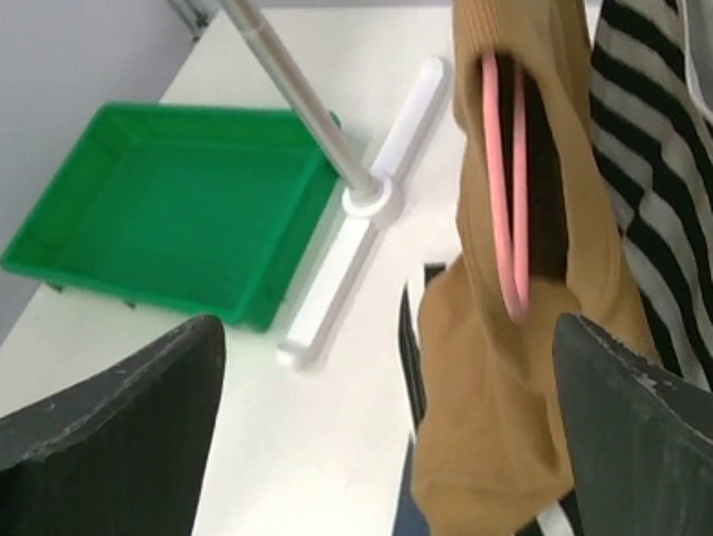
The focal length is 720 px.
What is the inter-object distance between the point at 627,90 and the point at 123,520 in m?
0.43

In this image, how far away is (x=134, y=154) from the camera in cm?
95.0

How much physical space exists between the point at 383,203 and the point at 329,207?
0.256ft

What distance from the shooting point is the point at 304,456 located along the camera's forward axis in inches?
24.93

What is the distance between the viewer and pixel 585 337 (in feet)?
0.41

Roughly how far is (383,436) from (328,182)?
0.28m

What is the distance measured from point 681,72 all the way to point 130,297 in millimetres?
556

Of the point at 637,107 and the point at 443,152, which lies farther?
the point at 443,152

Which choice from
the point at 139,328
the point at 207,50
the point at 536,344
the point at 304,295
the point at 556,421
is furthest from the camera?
the point at 207,50

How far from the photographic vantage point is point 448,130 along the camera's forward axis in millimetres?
749

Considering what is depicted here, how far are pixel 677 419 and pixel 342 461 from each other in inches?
21.65

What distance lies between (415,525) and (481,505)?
0.08 metres

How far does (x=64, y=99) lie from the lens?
963 mm

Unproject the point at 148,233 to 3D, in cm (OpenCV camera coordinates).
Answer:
(-24.3, -4.2, 86.0)

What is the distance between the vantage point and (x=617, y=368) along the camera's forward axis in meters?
0.11

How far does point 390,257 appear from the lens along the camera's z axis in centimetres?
70.0

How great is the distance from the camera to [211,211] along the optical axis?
83.5 cm

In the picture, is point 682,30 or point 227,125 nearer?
point 682,30

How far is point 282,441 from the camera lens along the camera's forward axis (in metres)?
0.65

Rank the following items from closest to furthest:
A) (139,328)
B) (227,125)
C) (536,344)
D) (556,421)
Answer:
1. (536,344)
2. (556,421)
3. (139,328)
4. (227,125)

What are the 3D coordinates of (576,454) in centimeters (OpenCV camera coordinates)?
(3.9, 3.3, 12.7)

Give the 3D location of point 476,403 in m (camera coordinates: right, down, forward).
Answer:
(0.091, 0.102, 0.545)

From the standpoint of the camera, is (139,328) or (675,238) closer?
(675,238)
